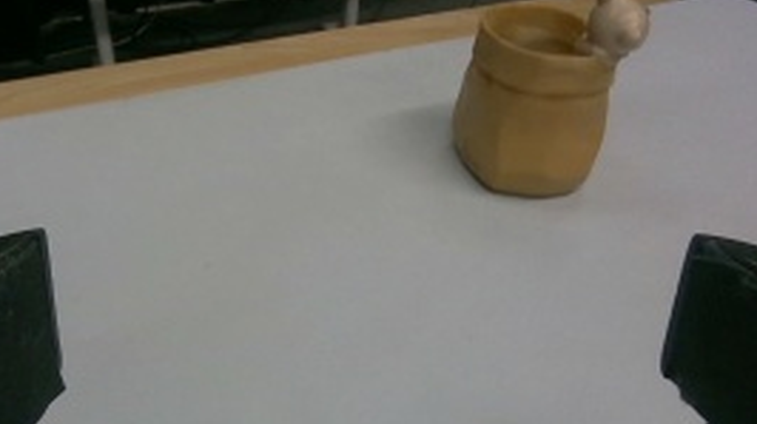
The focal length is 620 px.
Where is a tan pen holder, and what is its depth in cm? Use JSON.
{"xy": [530, 118], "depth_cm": 30.6}
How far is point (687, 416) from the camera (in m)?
0.231
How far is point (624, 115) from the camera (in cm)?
41.0
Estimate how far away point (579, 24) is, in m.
0.337
